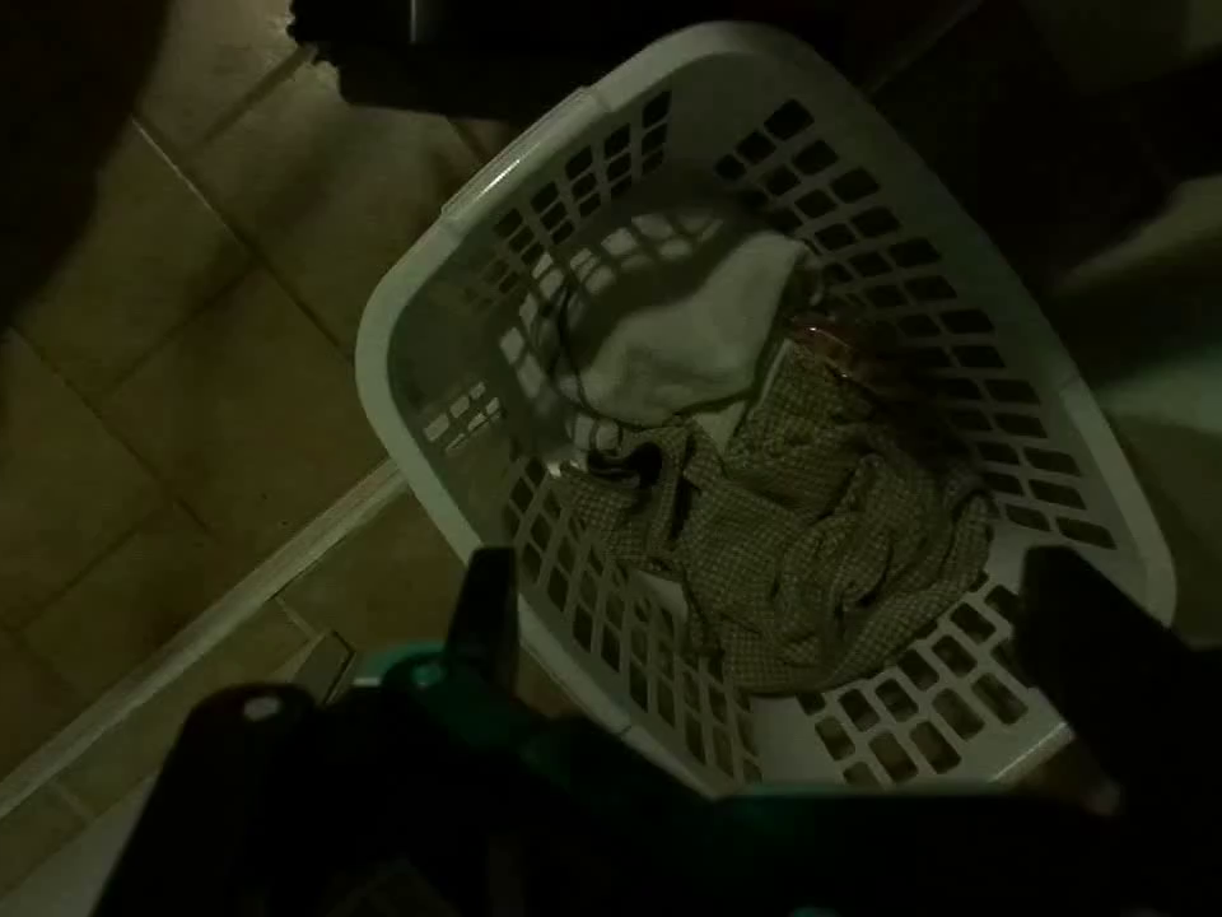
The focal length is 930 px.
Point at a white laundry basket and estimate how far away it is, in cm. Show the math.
Location: (723, 116)
Edges: (523, 135), (1012, 778)
Size in pixels = sqrt((1012 - 523)**2 + (778 - 135)**2) = 808 px
Actual size ~ 61.4 cm
Depth = focal length * actual size / size in pixels = 930 * 61.4 / 808 = 70.7 cm
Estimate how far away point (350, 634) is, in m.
0.994
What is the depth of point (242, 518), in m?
1.061
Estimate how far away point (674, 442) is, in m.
0.844
